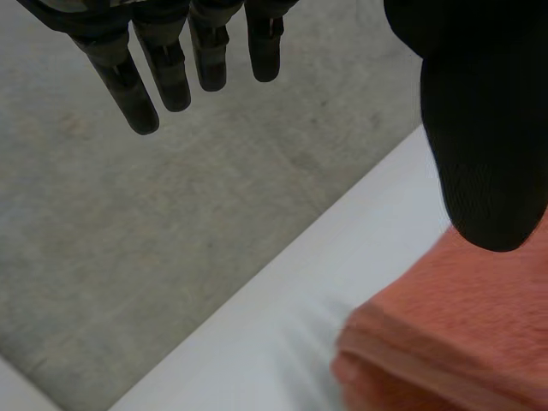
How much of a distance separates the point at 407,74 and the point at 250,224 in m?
0.463

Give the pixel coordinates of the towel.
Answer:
(462, 335)

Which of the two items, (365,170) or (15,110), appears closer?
(15,110)

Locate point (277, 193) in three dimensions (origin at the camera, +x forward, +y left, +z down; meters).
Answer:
(0.648, -0.006, -0.029)

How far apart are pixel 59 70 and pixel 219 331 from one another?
49.8 cm

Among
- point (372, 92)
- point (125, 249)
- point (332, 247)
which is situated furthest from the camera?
point (372, 92)

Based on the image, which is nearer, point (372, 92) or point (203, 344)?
point (203, 344)

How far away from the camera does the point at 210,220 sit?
61.7 cm

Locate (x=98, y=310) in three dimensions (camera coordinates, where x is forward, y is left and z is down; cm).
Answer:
(57.3, 30.3, 17.5)

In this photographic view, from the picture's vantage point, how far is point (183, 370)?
1.610 ft

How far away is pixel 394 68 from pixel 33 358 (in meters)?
0.861

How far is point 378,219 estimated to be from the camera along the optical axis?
45.6 centimetres

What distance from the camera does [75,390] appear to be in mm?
567

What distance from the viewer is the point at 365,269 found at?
1.221 feet

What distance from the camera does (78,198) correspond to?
56.1cm

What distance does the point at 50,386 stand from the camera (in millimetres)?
557

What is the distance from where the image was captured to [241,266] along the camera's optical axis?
0.633m

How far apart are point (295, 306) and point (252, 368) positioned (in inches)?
3.46
